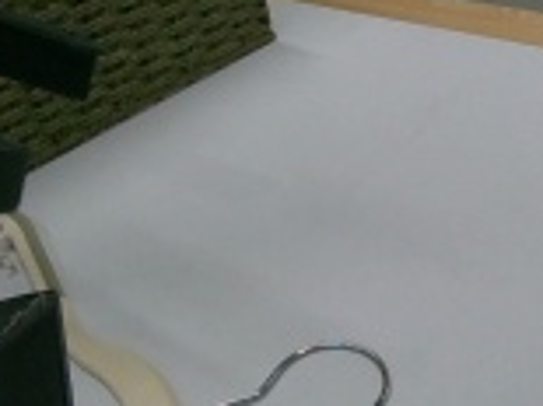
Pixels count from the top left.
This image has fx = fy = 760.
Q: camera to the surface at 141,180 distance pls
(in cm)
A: 45.1 centimeters
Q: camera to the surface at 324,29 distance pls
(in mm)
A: 586 millimeters
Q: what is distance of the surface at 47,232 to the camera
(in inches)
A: 16.6 inches
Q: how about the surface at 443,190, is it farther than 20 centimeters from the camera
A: yes
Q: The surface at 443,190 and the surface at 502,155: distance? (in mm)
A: 42 millimeters
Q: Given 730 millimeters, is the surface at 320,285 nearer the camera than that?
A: yes
